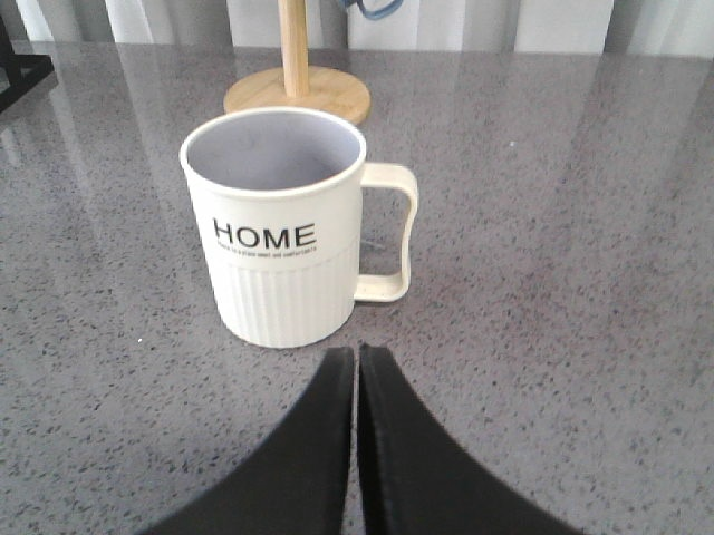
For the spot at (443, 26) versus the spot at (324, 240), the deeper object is the spot at (443, 26).
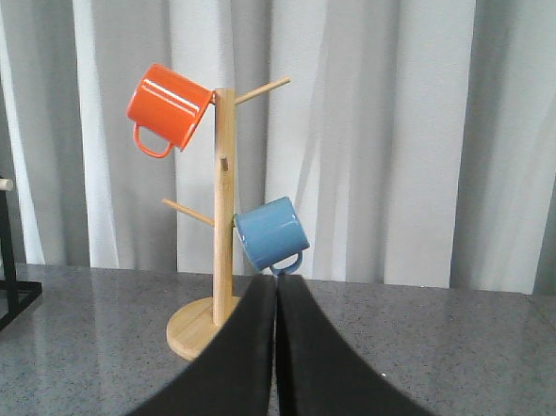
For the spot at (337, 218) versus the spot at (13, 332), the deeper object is the spot at (337, 218).
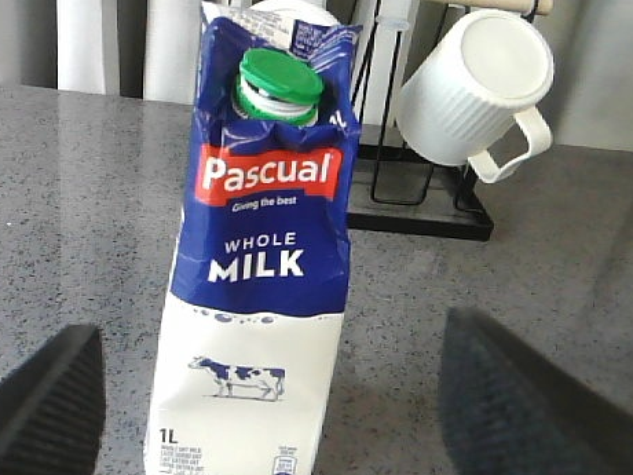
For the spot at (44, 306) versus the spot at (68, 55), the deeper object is the spot at (68, 55).
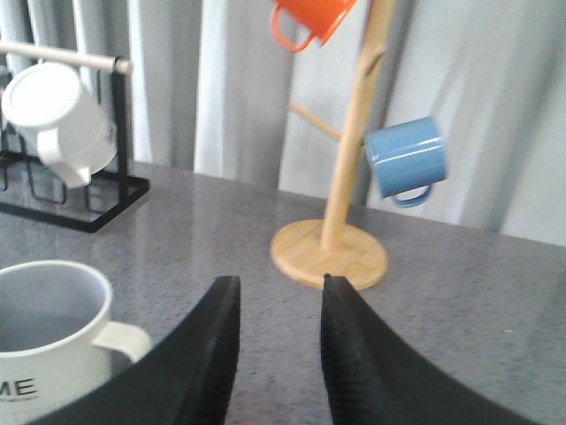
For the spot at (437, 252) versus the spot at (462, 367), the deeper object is the spot at (437, 252).
